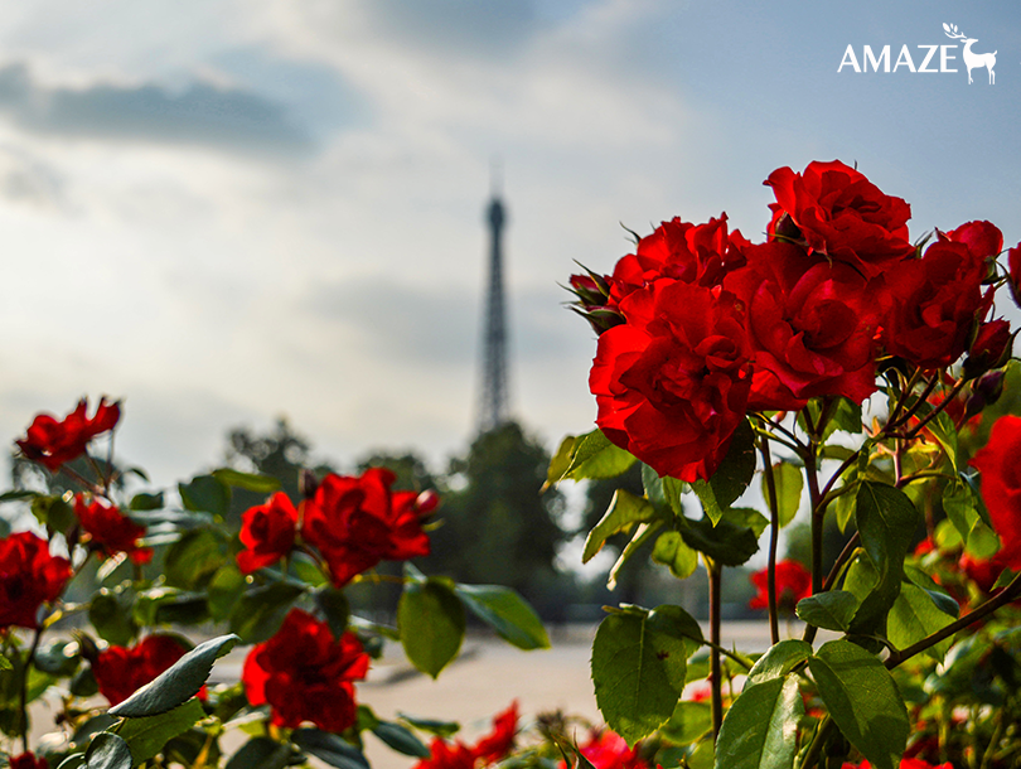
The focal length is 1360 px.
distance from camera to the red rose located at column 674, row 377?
Roughly 524 millimetres

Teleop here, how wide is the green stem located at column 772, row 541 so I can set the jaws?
Roughly 3 millimetres

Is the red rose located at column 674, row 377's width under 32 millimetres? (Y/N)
N

